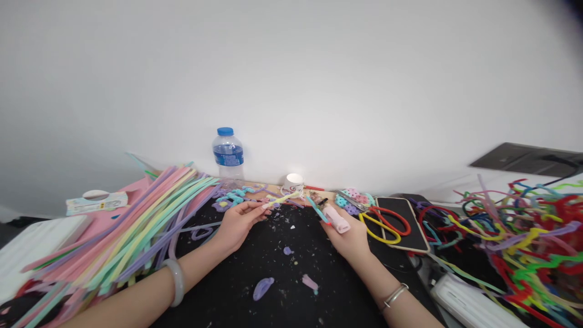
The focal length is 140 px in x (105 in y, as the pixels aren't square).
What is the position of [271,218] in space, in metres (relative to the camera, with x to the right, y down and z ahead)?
(-0.049, 0.174, 0.346)

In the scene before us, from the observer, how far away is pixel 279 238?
30.6 cm

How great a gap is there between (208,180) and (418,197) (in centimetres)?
63.1

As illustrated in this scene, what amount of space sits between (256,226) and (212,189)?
187mm

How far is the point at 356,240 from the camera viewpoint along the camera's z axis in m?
0.25

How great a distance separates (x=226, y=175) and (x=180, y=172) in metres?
0.12

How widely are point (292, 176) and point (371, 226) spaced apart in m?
0.27

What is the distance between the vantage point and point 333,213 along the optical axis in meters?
0.25

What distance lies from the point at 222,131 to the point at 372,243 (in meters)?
0.47

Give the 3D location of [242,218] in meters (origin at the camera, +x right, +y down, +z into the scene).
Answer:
(-0.093, 0.135, 0.271)

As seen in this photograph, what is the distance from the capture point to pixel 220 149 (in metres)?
0.36

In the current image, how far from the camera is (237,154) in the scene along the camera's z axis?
34.1cm

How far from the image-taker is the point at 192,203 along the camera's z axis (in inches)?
13.81

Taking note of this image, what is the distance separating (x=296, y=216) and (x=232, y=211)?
0.521 feet

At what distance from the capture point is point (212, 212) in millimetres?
342

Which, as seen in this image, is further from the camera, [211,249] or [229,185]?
[229,185]

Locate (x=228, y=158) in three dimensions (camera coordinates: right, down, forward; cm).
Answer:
(-14.3, -1.8, 32.4)

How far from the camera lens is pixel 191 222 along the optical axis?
31.6 cm

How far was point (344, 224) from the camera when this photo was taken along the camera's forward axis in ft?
0.76
